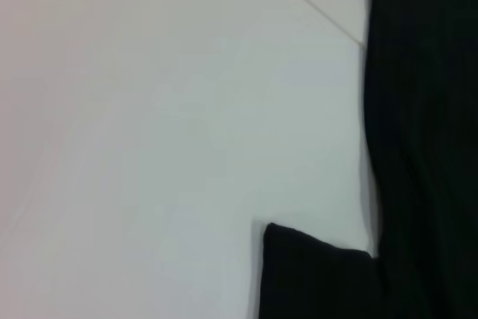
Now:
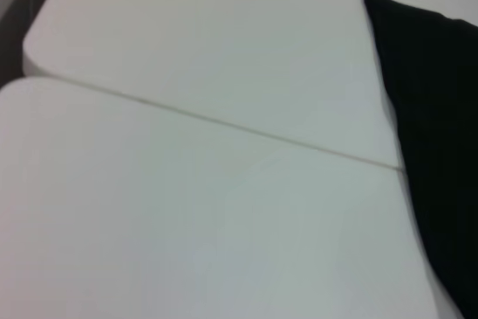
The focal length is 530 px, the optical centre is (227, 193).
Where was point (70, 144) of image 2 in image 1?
out of view
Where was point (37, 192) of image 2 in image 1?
out of view
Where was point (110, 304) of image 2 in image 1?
[51, 31]
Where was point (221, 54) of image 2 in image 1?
out of view
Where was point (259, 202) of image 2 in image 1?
[224, 9]
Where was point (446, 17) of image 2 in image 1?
out of view
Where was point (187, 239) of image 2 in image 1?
[144, 9]
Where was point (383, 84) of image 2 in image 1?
out of view
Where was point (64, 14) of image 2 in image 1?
out of view
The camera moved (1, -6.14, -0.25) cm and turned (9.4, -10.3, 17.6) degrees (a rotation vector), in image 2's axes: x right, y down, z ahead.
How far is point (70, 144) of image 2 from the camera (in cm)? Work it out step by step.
In image 1: out of view, so can't triangulate
Depth ≈ 30.0 cm
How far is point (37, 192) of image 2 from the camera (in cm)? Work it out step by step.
In image 1: out of view, so can't triangulate
Depth ≈ 27.2 cm
